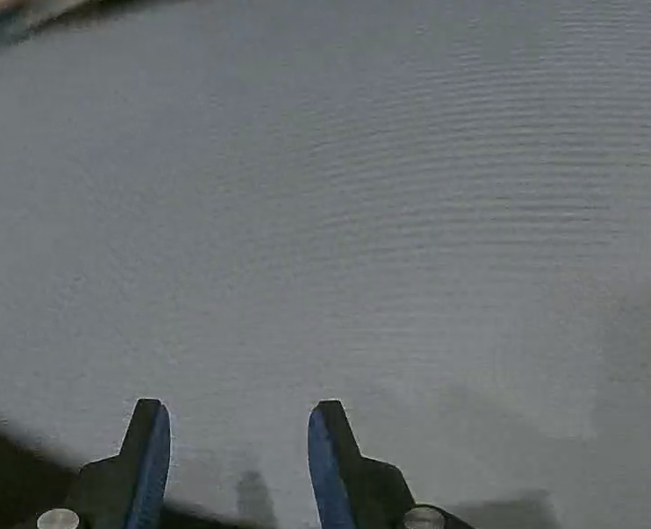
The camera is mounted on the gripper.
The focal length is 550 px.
Question: So how much further back is the point at (48, 4) than the point at (263, 367), then? Reply in plain English.
Answer: The gap is 0.181 meters.

Question: So how much further back is the point at (79, 279) than the point at (292, 474), then? Reply in plain English.
Answer: The gap is 0.061 meters.

Question: Tell me if the point at (530, 256) is farther away than the point at (387, 171). Write 1 for yes and 0 for no.
Answer: 0

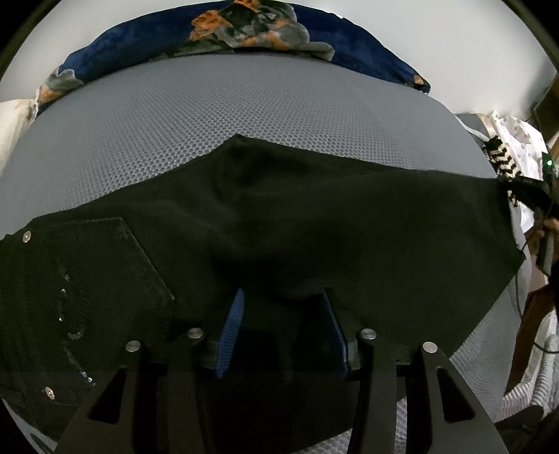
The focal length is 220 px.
Question: So how much further back is the point at (180, 84) than the point at (376, 293), then? Reply in plain English.
Answer: The gap is 0.087 meters.

Question: So how much further back is the point at (414, 177) than the point at (354, 272), then? Reply in plain English.
Answer: The gap is 0.037 meters.

